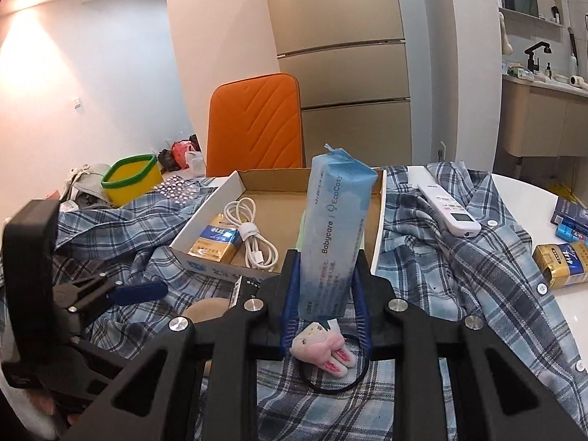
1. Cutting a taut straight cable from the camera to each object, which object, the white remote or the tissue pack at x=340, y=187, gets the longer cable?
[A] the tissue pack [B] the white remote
[B]
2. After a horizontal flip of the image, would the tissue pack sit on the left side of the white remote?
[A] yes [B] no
[B]
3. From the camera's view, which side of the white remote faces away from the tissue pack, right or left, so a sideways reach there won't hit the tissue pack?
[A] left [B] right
[B]
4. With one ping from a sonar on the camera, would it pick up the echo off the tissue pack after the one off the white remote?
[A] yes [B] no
[B]
